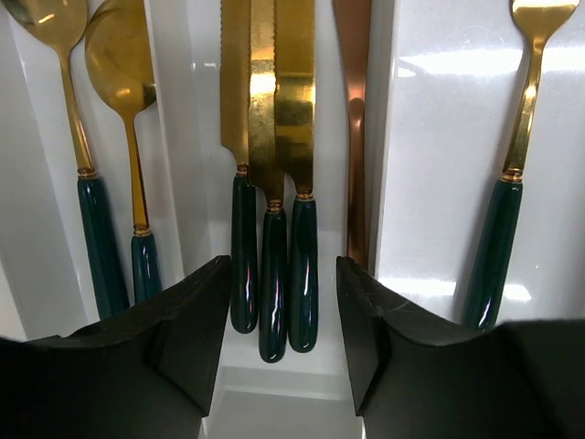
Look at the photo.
* **left/right shift for the gold serrated knife located at (x=302, y=320):** Right 9 mm.
